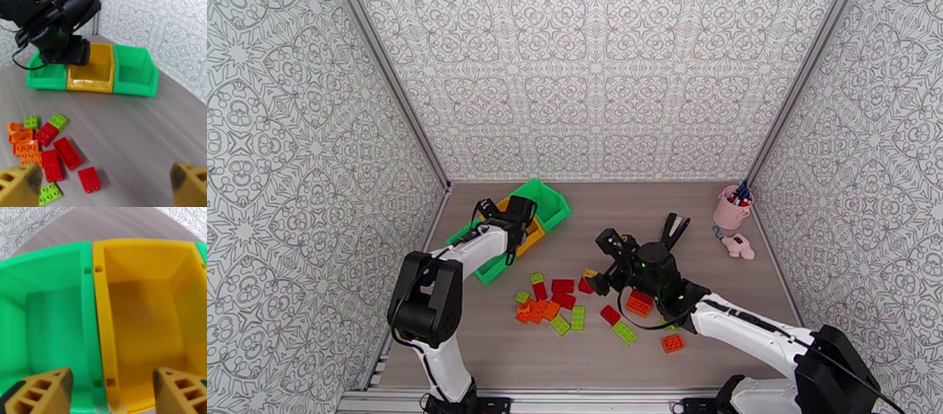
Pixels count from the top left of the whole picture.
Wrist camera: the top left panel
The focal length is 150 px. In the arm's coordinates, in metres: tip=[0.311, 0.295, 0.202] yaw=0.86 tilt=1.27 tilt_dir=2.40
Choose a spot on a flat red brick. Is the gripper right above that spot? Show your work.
Flat red brick: at (89, 179)
Spot straight below the gripper: (100, 201)
Error right in the image ≈ -0.022 m
Error up in the image ≈ 0.036 m
Image right, in the arm's axes = (cos(yaw), sin(yaw)) = (cos(0.86), sin(0.86)) = (0.652, 0.758)
Image up, in the arm's axes = (-sin(yaw), cos(yaw)) = (-0.758, 0.652)
Move = error right × image right + error up × image up = -0.022 × (0.652, 0.758) + 0.036 × (-0.758, 0.652) = (-0.042, 0.007) m
New position = tip + move = (0.311, 0.295) + (-0.042, 0.007) = (0.269, 0.302) m
Distance to move = √((-0.042)² + 0.007²) = 0.043 m
Lined up (within 0.02 m)? 0.043 ≥ 0.02, so no
